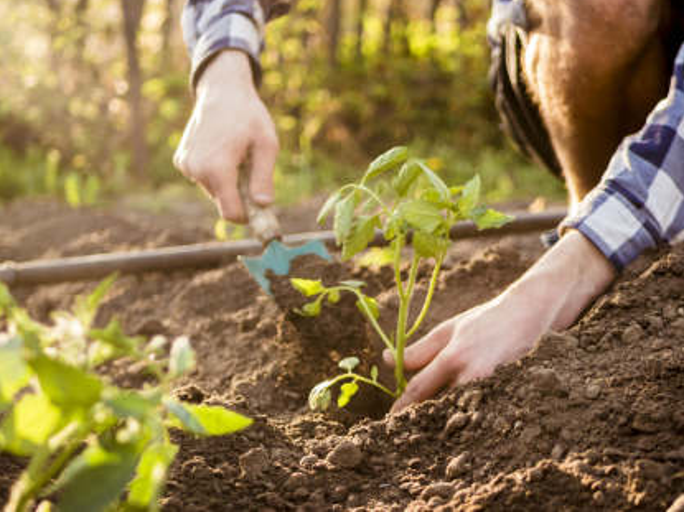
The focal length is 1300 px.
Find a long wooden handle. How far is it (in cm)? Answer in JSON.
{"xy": [188, 256], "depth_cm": 170.8}
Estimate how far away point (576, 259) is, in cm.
122.2
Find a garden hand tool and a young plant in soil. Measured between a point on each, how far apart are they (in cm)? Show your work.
Garden hand tool: at (272, 242), depth: about 138.5 cm
Young plant in soil: at (401, 226), depth: about 115.1 cm
Offset across the image: about 14.2 cm
Depth offset = 138.5 - 115.1 = 23.4 cm
Total distance = sqrt(offset across the image^2 + depth offset^2) = sqrt(14.2^2 + 23.4^2) = 27.4 cm
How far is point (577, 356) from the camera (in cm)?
113.3
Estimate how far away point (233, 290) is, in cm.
164.1
